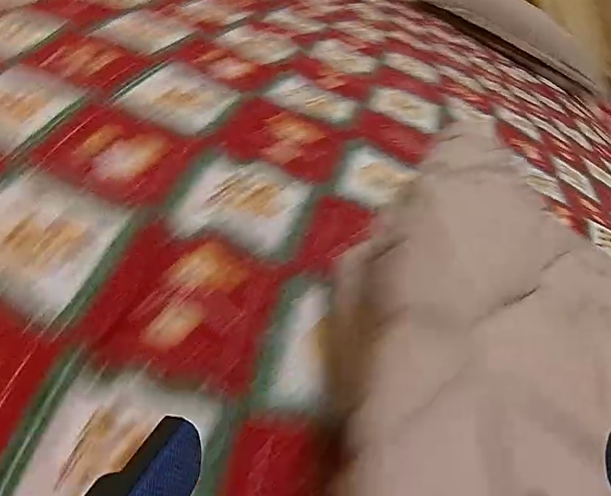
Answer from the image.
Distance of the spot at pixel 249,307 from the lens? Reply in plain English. Roughly 235 mm from the viewpoint.
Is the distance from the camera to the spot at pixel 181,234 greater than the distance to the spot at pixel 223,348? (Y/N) Y
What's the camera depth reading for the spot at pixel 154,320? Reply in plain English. The camera is 212 mm from the spot at pixel 154,320.
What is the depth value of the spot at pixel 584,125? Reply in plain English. The camera is 945 mm from the spot at pixel 584,125.
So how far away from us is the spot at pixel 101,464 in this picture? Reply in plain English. Its depth is about 157 mm.
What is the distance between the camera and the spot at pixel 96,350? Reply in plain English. 191 mm from the camera.
